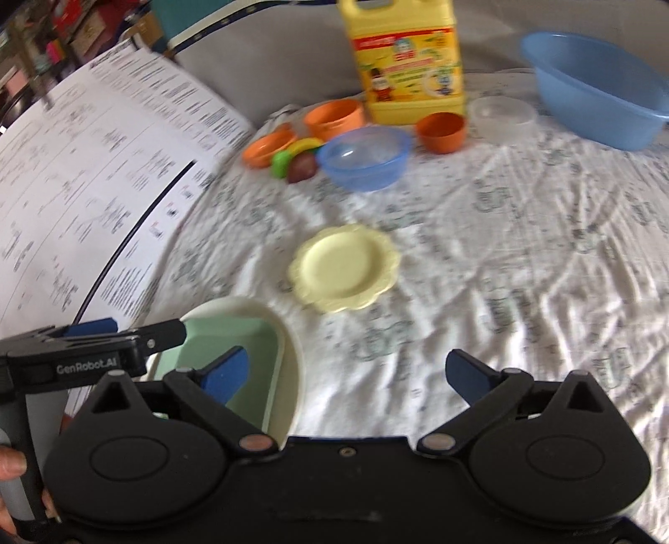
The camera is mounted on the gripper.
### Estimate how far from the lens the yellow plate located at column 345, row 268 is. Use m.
0.286m

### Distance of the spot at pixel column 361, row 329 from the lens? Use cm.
24.5cm

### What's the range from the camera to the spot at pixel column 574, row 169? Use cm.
28.1cm

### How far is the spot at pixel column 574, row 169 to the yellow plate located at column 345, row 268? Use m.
0.298m

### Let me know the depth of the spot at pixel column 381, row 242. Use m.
0.288m

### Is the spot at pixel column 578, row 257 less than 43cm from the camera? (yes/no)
Yes

